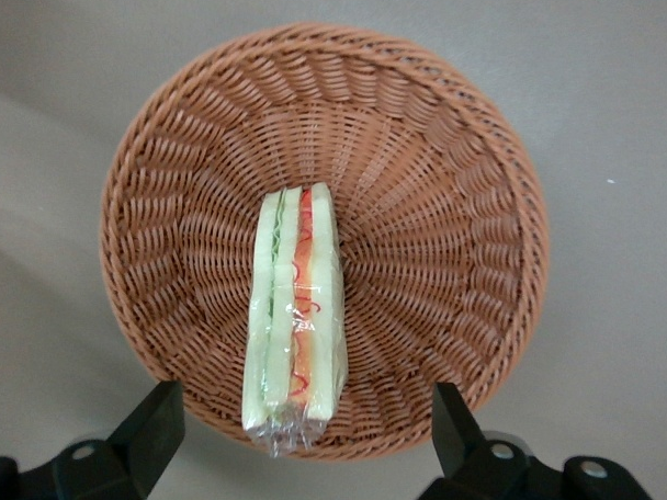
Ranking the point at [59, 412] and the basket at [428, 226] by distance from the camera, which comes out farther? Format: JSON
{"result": "point at [59, 412]"}
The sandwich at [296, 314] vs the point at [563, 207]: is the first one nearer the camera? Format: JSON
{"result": true}
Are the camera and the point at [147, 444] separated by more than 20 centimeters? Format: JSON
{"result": false}
